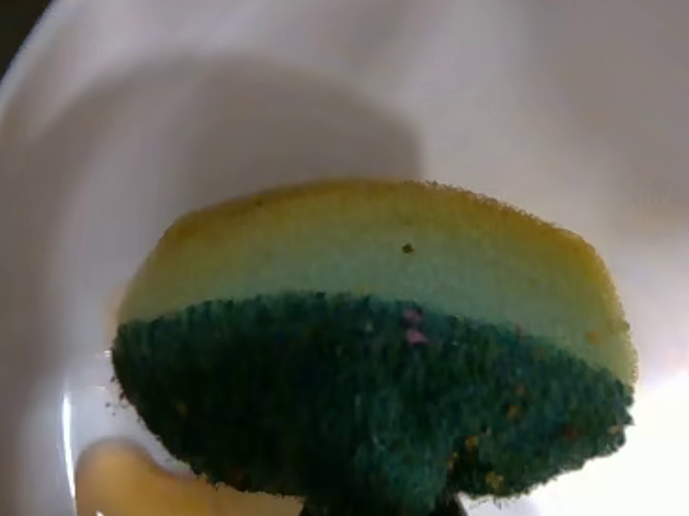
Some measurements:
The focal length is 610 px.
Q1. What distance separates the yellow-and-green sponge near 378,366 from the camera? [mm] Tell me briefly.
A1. 69 millimetres from the camera.

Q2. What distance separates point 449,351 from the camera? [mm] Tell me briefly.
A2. Somewhere near 69 millimetres.

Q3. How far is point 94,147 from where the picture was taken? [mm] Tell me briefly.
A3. Roughly 86 millimetres from the viewpoint.

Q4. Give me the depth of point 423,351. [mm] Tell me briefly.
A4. Close to 69 millimetres.

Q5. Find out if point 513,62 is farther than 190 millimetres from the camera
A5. No

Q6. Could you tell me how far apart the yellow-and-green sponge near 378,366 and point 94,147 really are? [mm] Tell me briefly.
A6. approx 50 millimetres

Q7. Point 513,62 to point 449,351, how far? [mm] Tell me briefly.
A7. Roughly 54 millimetres in a straight line.

